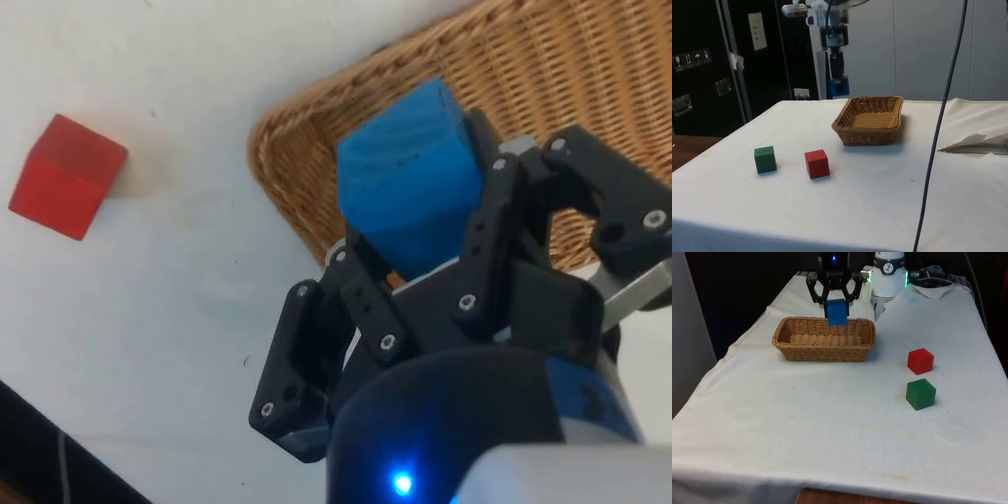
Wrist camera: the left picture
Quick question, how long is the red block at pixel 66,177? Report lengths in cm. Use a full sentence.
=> The longest measurement of the red block at pixel 66,177 is around 6.7 centimeters.
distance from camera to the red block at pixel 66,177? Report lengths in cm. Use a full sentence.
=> The image puts the red block at pixel 66,177 at a depth of 38.5 centimeters.
